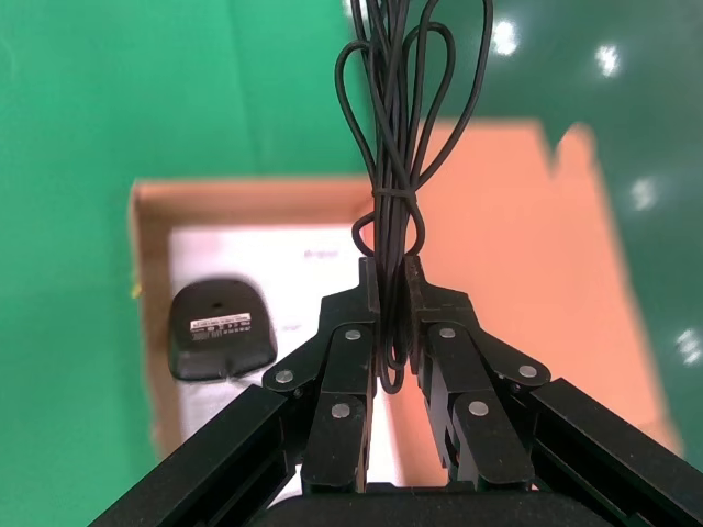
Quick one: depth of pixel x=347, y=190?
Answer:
Looks like 35.1cm.
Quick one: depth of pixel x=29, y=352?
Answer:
Looks like 27.3cm.
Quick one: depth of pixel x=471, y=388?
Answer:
Looks like 9.3cm.
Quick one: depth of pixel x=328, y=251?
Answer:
Looks like 37.0cm.
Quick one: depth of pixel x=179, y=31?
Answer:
Looks like 36.5cm.
